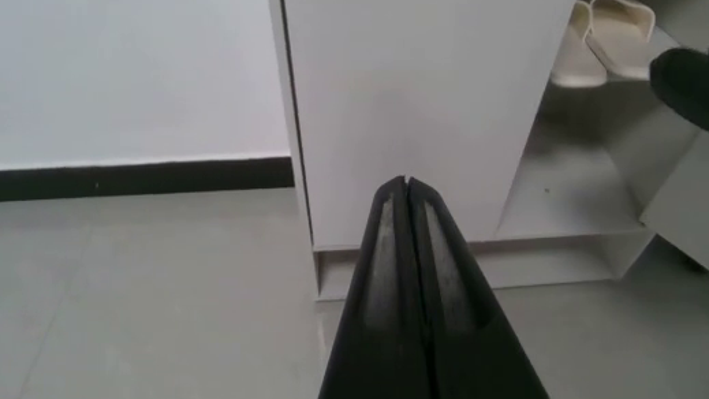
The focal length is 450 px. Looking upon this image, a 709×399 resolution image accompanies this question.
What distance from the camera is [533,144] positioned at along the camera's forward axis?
0.729 m

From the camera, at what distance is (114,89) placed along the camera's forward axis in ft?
2.269

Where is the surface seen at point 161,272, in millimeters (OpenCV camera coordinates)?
(-309, 118, 729)

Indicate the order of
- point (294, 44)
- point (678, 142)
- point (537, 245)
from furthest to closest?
point (537, 245)
point (678, 142)
point (294, 44)

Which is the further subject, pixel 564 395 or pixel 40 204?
pixel 40 204

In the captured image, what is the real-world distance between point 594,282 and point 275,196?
573 mm

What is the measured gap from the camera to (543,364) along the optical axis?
631mm

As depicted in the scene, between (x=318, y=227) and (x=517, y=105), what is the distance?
0.259 m

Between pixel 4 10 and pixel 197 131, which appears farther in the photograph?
pixel 197 131

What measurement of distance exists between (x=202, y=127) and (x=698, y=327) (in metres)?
0.849

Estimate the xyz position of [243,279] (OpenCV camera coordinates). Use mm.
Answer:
(-176, 127, 719)

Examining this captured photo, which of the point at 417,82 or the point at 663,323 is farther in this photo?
the point at 663,323

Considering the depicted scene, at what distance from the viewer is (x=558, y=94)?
30.41 inches

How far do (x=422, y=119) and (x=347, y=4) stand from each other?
0.133 meters

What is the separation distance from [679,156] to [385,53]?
428 millimetres

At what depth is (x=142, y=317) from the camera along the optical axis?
67.7 cm

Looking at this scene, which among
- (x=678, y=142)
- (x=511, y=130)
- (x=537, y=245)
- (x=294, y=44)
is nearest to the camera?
(x=294, y=44)

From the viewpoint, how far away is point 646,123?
61.9cm

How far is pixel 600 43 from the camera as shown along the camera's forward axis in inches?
20.65

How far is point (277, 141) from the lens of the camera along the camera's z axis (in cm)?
78.0

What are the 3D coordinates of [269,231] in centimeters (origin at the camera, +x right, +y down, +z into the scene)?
(-14.6, 5.6, 78.2)

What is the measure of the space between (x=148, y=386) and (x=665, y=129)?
2.548 feet

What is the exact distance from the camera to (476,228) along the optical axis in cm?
57.0
